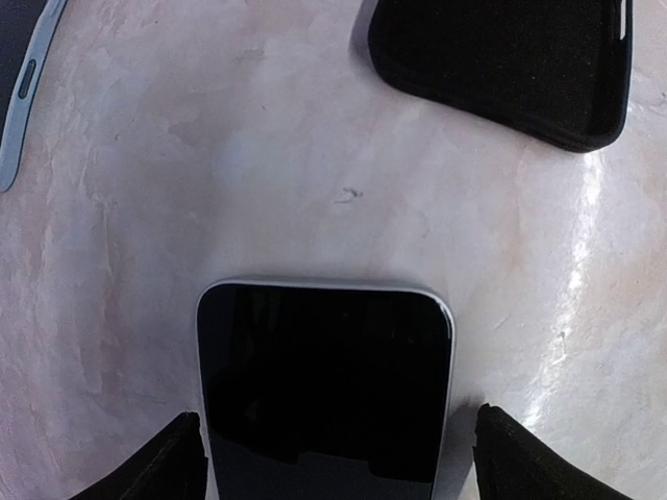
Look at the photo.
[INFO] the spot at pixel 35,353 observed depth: 12.5 cm
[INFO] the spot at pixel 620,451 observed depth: 8.9 cm
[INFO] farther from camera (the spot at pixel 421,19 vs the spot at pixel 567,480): the spot at pixel 421,19
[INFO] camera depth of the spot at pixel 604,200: 8.8 cm
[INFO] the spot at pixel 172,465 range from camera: 7.4 cm
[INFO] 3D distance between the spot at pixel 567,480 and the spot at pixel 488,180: 7.7 cm
